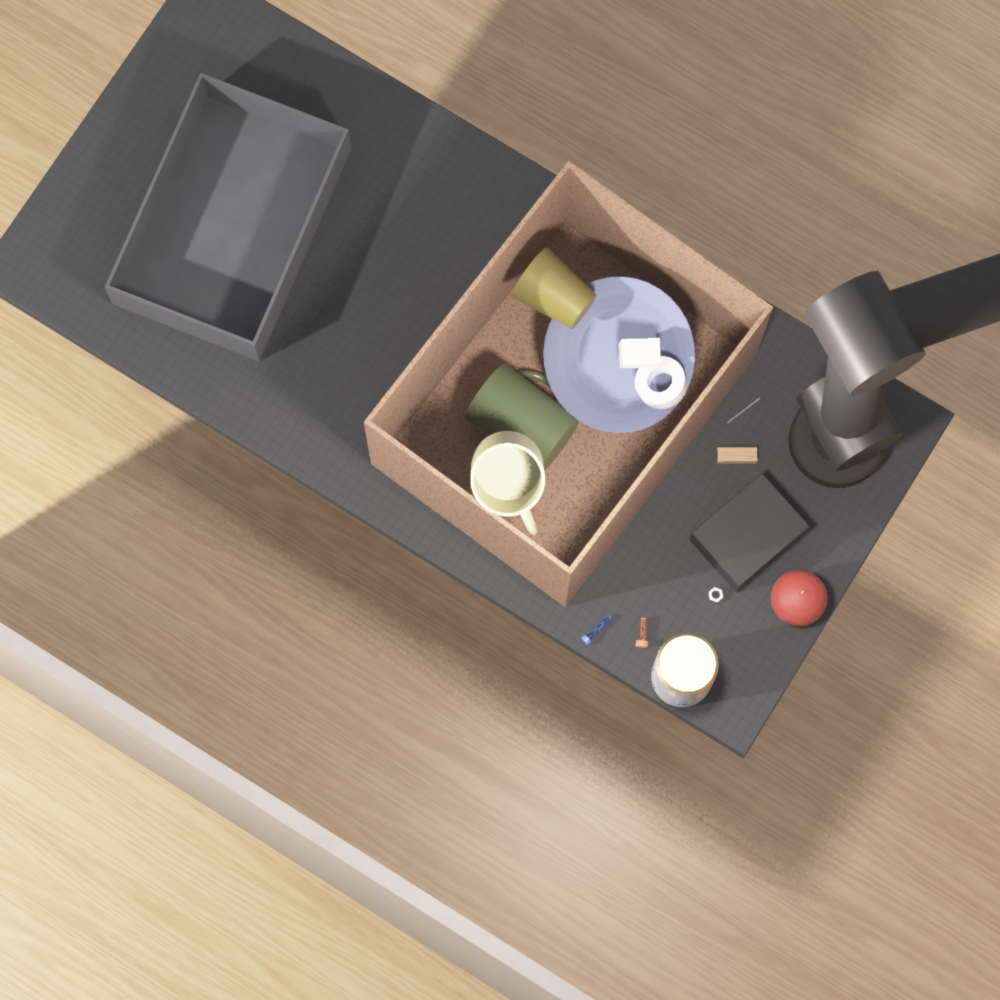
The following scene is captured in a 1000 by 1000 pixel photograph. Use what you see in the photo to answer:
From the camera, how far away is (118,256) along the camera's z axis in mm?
3564

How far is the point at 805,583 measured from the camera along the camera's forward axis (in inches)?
137.63

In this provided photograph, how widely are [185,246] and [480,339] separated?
0.39 meters

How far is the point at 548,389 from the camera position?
3.60 meters

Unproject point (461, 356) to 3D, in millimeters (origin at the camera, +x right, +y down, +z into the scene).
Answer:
(-48, -179, 3614)

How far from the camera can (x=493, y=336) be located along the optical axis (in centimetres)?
361.9

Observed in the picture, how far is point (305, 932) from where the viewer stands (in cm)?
409.9

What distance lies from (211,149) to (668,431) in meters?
0.68

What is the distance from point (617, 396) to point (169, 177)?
2.094ft

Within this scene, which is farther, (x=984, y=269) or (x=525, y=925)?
(x=525, y=925)

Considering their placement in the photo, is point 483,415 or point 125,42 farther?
point 125,42

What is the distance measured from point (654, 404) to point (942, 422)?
388 mm

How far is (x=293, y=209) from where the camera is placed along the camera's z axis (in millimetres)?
3653

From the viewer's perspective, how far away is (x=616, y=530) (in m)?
3.49

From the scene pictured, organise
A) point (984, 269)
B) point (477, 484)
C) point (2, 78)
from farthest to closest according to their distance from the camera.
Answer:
point (2, 78) > point (477, 484) > point (984, 269)

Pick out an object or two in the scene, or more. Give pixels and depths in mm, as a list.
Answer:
- mug (508,475): 3420 mm
- box (749,532): 3525 mm

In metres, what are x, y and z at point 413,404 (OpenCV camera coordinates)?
(-0.106, -0.117, 3.545)

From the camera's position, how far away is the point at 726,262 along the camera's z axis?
4.31 meters
